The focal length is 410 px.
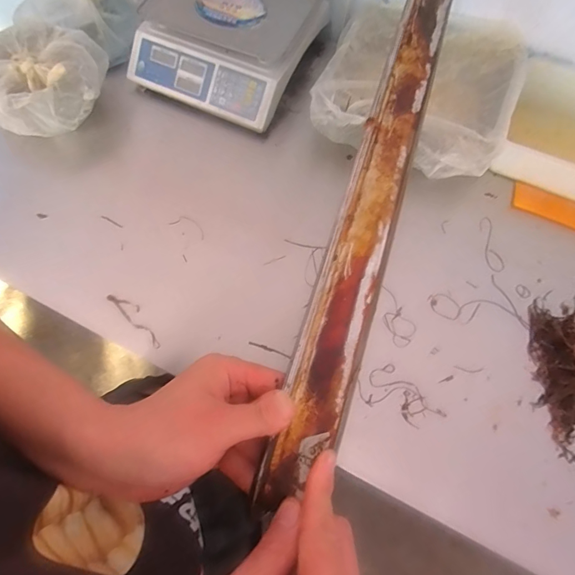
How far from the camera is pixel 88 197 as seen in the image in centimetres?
81.7

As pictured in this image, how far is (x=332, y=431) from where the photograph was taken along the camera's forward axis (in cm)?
28.8

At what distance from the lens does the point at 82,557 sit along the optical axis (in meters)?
0.26

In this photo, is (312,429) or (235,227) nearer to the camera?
(312,429)

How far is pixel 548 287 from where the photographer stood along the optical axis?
74.6 centimetres

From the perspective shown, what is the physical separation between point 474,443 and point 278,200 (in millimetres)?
527

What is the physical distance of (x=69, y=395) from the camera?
27.1 cm

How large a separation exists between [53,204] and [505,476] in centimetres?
93.5

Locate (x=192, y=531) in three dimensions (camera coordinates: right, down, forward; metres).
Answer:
(-0.072, 0.183, 0.317)

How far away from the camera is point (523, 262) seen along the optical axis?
2.505 ft

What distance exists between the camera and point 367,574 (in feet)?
4.26

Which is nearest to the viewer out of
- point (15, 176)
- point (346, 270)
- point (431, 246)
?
point (346, 270)

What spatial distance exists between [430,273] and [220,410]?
583mm

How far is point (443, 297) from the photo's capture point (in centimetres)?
73.8

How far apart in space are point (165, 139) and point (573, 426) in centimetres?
89.6

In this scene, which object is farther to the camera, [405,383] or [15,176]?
[15,176]

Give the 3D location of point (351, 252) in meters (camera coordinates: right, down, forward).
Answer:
(0.050, -0.029, 0.330)

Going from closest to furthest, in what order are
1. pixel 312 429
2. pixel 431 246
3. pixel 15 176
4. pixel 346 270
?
pixel 312 429 → pixel 346 270 → pixel 431 246 → pixel 15 176

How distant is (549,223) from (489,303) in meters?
0.21

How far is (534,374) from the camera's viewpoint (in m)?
0.70

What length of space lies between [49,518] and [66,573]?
1.47 inches

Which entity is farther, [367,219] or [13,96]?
[13,96]

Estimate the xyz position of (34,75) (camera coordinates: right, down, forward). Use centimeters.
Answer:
(-50.7, -42.5, 77.0)
